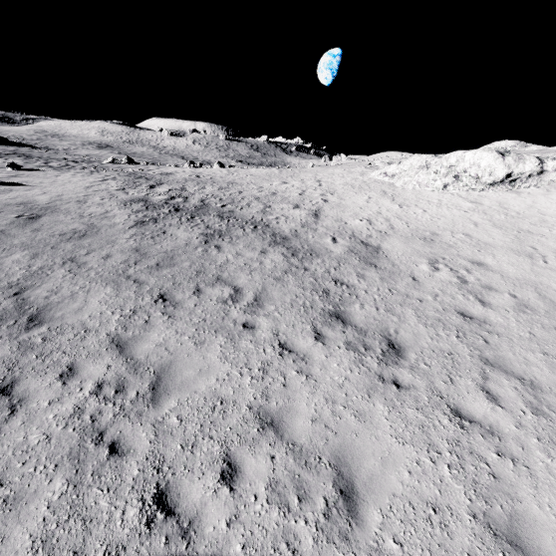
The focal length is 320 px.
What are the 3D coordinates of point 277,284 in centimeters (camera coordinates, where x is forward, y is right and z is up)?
(1089, 0, -24)

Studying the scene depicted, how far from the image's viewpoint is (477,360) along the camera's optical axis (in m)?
7.92

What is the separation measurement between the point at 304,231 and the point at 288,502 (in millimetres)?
12635

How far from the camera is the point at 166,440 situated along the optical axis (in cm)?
561

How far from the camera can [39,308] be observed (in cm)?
856

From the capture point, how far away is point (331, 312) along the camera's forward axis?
9.57 m

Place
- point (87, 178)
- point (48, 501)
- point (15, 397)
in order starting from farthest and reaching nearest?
1. point (87, 178)
2. point (15, 397)
3. point (48, 501)

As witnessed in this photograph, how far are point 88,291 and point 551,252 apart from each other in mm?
17347

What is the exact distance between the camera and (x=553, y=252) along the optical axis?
13027 mm

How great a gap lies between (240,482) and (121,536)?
1.76 meters

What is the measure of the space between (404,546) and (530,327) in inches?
301

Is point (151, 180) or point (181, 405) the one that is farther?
point (151, 180)

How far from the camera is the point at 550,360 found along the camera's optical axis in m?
7.94

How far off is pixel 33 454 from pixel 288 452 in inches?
167

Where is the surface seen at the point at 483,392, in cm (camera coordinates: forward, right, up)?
(700, 467, -259)

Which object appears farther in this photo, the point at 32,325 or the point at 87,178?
the point at 87,178

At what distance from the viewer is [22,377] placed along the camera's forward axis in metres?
6.55

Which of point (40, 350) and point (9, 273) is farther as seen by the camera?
point (9, 273)

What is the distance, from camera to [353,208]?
20175 mm

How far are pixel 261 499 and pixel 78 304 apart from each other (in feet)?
23.5

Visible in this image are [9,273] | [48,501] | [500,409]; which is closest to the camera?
[48,501]

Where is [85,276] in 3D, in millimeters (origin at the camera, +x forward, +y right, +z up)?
(10206, -6059, 27)

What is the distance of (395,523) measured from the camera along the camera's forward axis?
4.65 metres
